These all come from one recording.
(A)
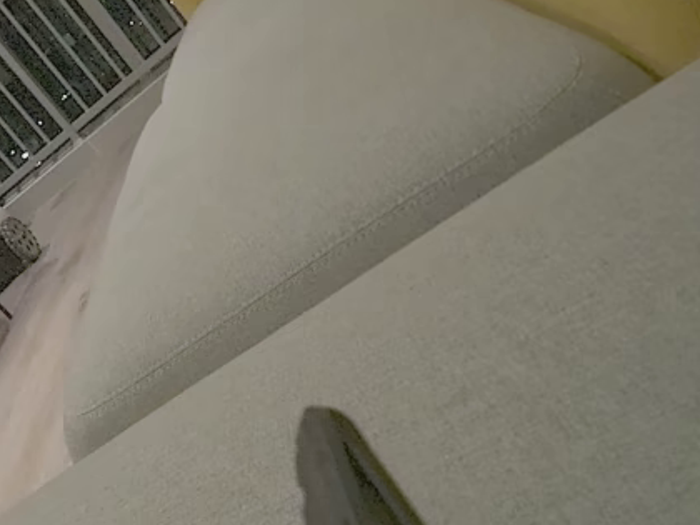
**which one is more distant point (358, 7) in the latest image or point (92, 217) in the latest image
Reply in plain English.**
Point (92, 217) in the latest image is further.

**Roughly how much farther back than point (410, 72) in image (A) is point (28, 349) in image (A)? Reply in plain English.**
Point (28, 349) in image (A) is farther by 1412mm.

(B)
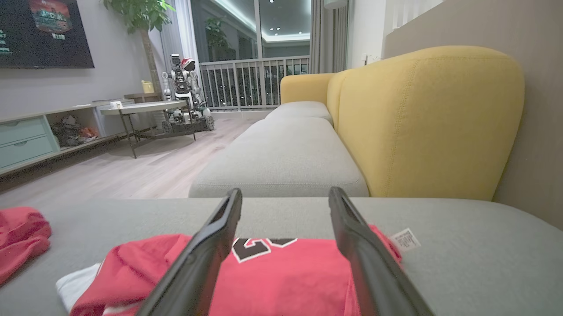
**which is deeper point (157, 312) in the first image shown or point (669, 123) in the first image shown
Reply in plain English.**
It would be point (157, 312) in the first image shown.

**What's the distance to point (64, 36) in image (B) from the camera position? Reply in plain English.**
That's 2038mm.

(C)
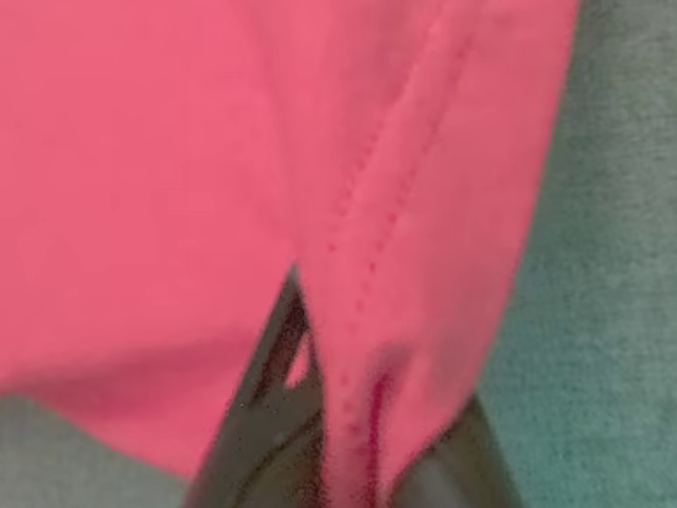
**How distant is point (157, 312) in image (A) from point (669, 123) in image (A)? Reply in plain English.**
Roughly 434mm.

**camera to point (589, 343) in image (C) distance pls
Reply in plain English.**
Roughly 156mm from the viewpoint.

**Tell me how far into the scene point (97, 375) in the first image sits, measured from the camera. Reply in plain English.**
722mm, roughly.

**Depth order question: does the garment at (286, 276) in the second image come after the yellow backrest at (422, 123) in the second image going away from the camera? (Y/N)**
N

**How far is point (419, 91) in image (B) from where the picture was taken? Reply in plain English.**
About 488mm.

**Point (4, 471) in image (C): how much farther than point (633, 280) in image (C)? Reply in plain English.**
Just about 27mm.

